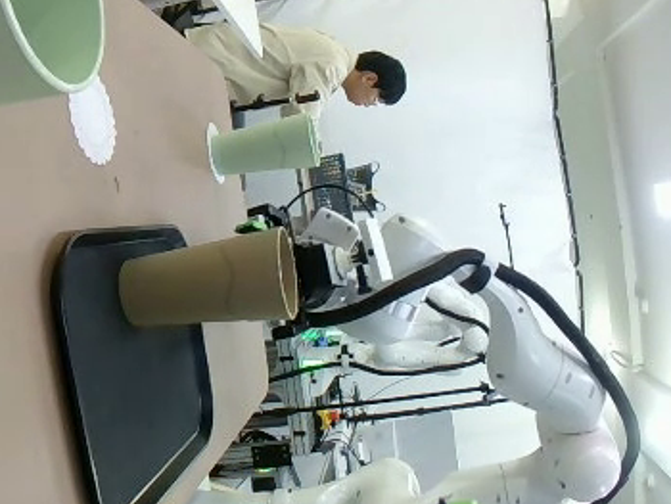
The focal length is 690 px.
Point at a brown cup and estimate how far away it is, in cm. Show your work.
Location: (238, 276)
Opposite edges: (201, 246), (213, 320)
Span in the image = √((213 − 201)² + (320 − 246)²) = 75 px
True span ≈ 6.7 cm
Distance from the camera = focal length × true span / span in the image = 690 × 6.7 / 75 = 61.6 cm
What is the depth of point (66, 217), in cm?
56.2
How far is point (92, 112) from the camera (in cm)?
63.9
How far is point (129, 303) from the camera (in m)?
0.637
